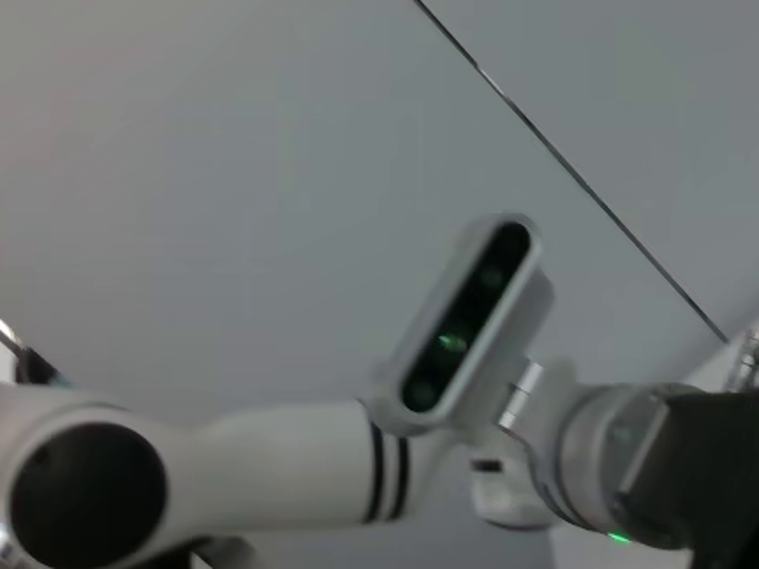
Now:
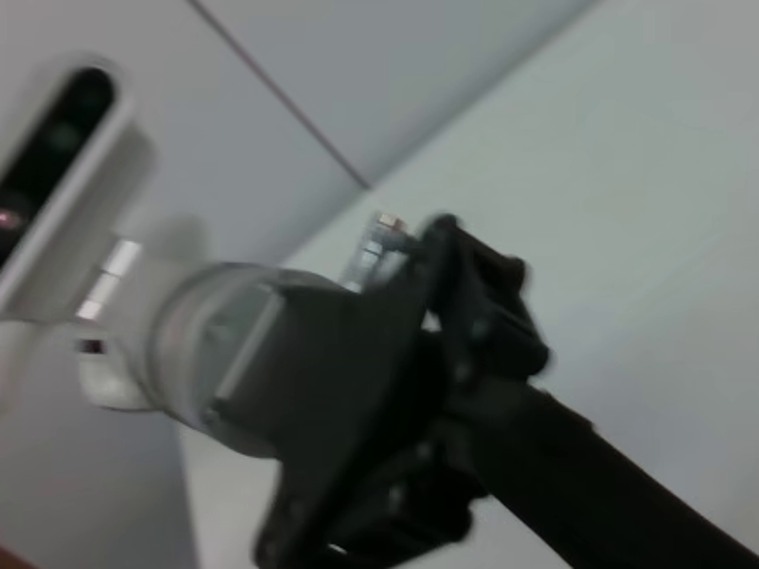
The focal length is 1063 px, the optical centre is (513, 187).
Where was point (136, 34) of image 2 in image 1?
[536, 206]
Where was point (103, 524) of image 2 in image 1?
out of view
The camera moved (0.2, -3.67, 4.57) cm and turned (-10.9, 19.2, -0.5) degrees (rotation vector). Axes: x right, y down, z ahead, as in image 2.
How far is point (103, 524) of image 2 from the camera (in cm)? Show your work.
In image 1: out of view, so can't triangulate
Estimated depth: about 88.0 cm
